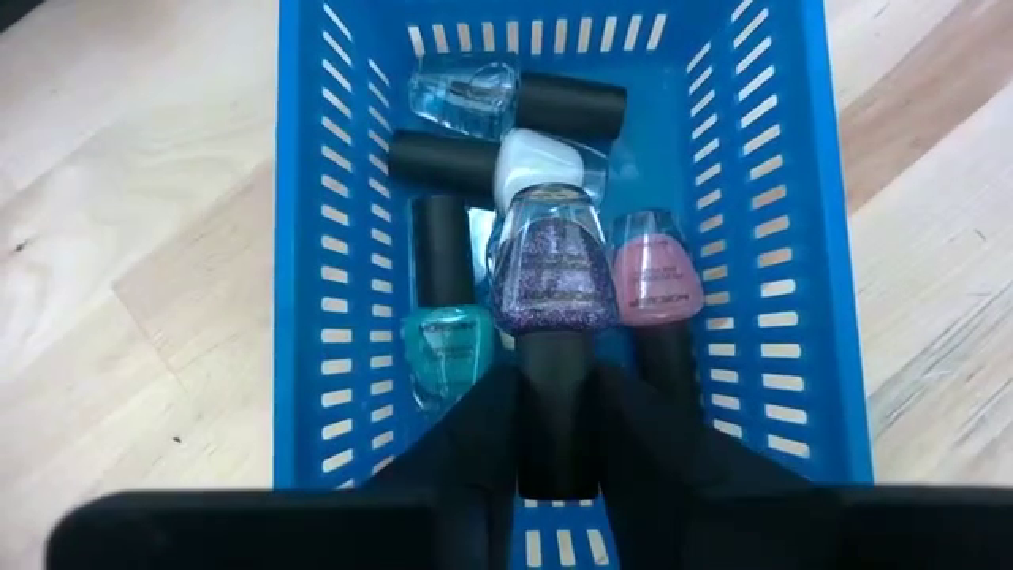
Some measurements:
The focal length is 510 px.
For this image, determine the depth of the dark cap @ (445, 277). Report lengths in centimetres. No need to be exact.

I'd estimate 14 cm.

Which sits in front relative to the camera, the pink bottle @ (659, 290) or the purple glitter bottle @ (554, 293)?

Pretty sure it's the purple glitter bottle.

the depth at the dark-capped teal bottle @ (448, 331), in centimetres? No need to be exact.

13 cm or so.

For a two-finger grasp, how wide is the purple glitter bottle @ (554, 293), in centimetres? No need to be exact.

My estimate is 2 cm.

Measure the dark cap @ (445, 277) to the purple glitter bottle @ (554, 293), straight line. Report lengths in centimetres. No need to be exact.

Around 5 cm.

